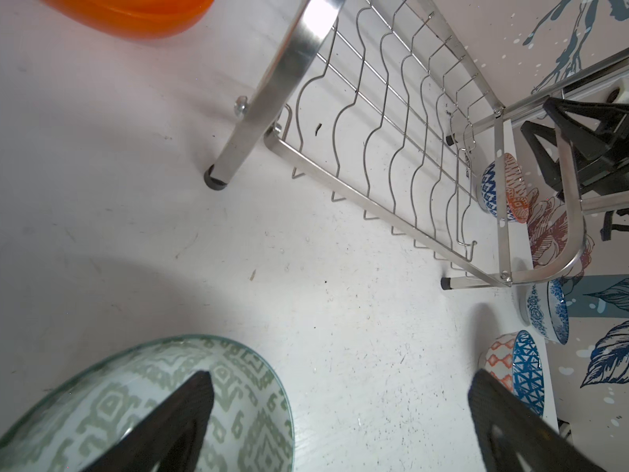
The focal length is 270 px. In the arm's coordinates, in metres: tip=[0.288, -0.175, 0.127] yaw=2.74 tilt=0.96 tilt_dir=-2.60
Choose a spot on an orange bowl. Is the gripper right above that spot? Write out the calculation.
Orange bowl: at (127, 18)
Going straight down, the gripper lands at: (261, 358)
Offset right in the picture ≈ -0.079 m
Offset up in the picture ≈ 0.151 m
Picture right, in the arm's axes = (cos(yaw), sin(yaw)) = (cos(2.74), sin(2.74)) = (-0.920, 0.391)
Picture up, in the arm's axes = (-sin(yaw), cos(yaw)) = (-0.391, -0.920)
Move = offset right * picture right + offset up * picture up = -0.079 * (-0.920, 0.391) + 0.151 * (-0.391, -0.920) = (0.014, -0.170) m
Target = tip + move = (0.288, -0.175) + (0.014, -0.170) = (0.302, -0.345) m
Distance to move = sqrt(0.014^2 + (-0.170)^2) = 0.171 m
Lined up (within 0.02 m)? 0.171 >= 0.02, so no
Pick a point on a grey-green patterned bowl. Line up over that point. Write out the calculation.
Grey-green patterned bowl: at (82, 418)
Going straight down, the gripper lands at: (261, 358)
Offset right in the picture ≈ -0.067 m
Offset up in the picture ≈ -0.025 m
Picture right, in the arm's axes = (cos(yaw), sin(yaw)) = (cos(2.74), sin(2.74)) = (-0.920, 0.391)
Picture up, in the arm's axes = (-sin(yaw), cos(yaw)) = (-0.391, -0.920)
Move = offset right * picture right + offset up * picture up = -0.067 * (-0.920, 0.391) + (-0.025) * (-0.391, -0.920) = (0.071, -0.003) m
Target = tip + move = (0.288, -0.175) + (0.071, -0.003) = (0.359, -0.178) m
Distance to move = sqrt(0.071^2 + (-0.003)^2) = 0.071 m
Lined up before moving (within 0.02 m)? 0.071 >= 0.02, so no
